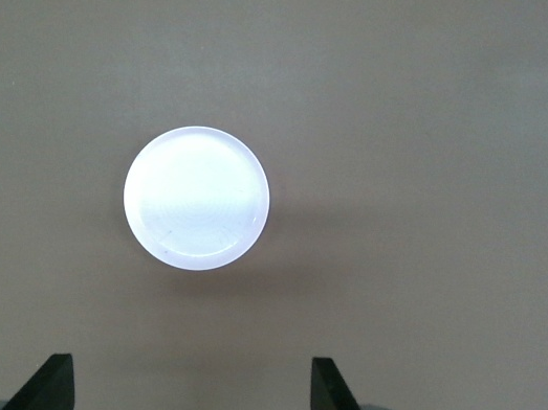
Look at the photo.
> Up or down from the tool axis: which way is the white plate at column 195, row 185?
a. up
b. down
a.
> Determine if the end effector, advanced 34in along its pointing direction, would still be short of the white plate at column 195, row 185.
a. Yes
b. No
b.
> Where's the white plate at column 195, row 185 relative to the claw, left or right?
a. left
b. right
a.
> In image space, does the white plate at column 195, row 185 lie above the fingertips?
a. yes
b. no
a.
